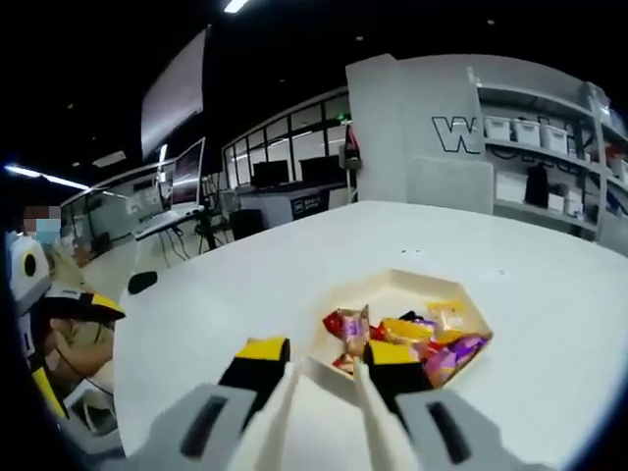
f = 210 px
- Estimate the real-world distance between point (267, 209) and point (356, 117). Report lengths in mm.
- about 1665 mm
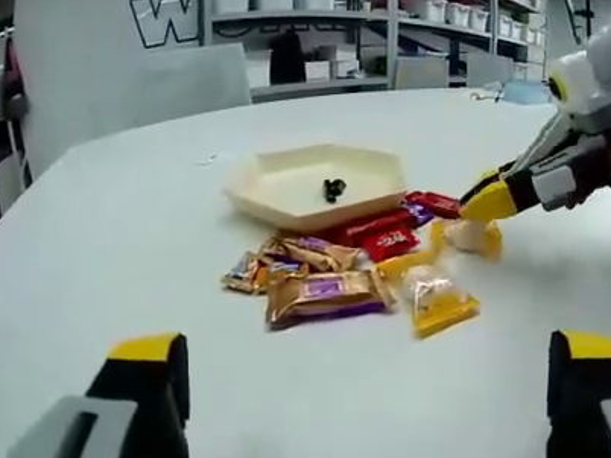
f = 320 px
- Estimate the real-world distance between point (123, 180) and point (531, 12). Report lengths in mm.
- about 4966 mm
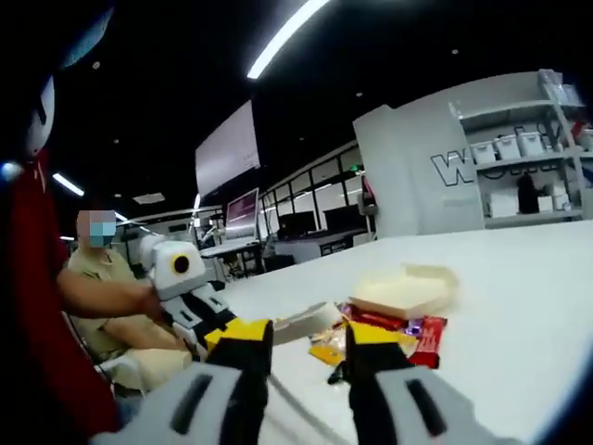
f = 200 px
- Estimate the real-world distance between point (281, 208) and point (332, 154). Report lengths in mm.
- about 2215 mm
